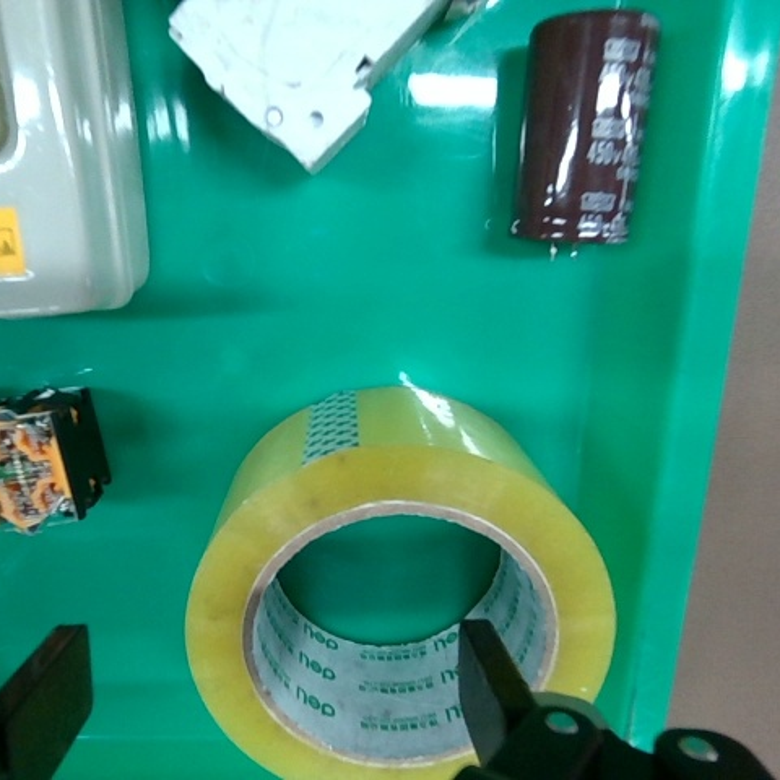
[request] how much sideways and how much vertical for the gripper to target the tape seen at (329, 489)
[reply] 1.3 centimeters to the right / 4.1 centimeters up
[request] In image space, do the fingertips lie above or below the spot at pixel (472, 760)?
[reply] above
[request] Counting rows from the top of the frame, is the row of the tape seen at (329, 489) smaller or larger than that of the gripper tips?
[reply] smaller
